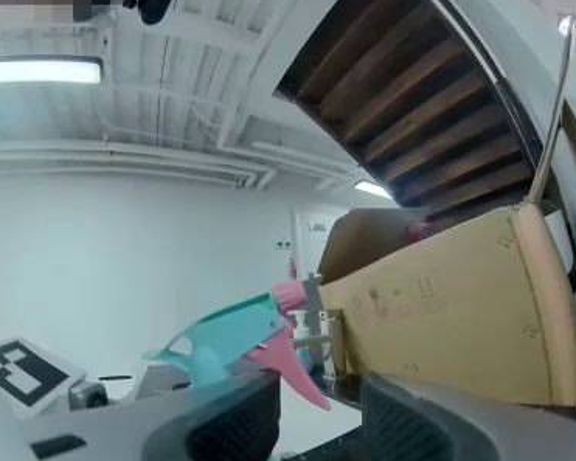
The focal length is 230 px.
Question: please estimate depth for the spot at (274, 222)
Tell me briefly.
Answer: About 2.96 m.

Question: Say the depth of the spot at (283, 145). Tell me briefly.
Answer: Roughly 2.64 m.

Question: How far is the spot at (117, 283) located from the spot at (274, 222)? Answer in a sentence.
Answer: They're about 1.85 m apart.

